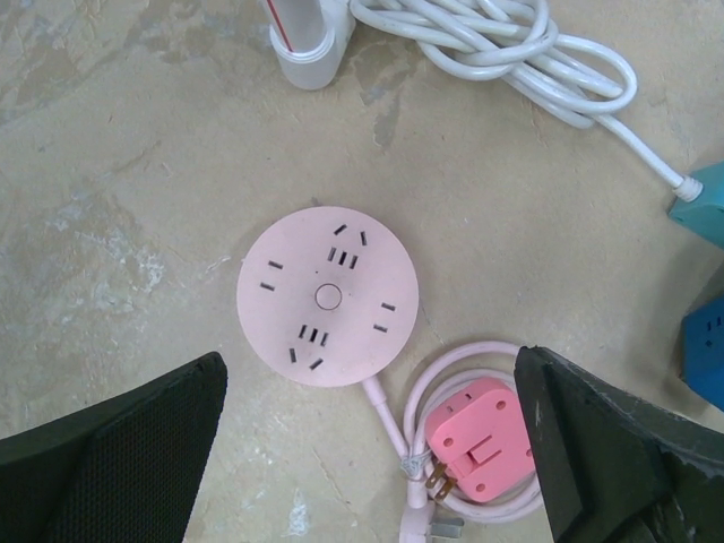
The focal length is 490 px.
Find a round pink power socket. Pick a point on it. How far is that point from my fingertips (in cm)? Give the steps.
Where the fingertips would meet: pixel (378, 355), depth ~ 14.8 cm
Round pink power socket: pixel (328, 294), depth ~ 26.9 cm
Ahead = object depth - fingertip depth = 26.9 - 14.8 = 12.1 cm
Right of the fingertips ~ -3.4 cm
Down from the fingertips ~ -1.4 cm
Distance = sqrt(ahead**2 + right**2 + down**2) = sqrt(12.1**2 + (-3.4)**2 + (-1.4)**2) = 12.6 cm
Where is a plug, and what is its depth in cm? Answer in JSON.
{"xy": [475, 430], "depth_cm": 27.4}
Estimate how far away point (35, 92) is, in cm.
28.5
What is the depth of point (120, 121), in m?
0.289
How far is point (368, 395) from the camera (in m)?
0.284
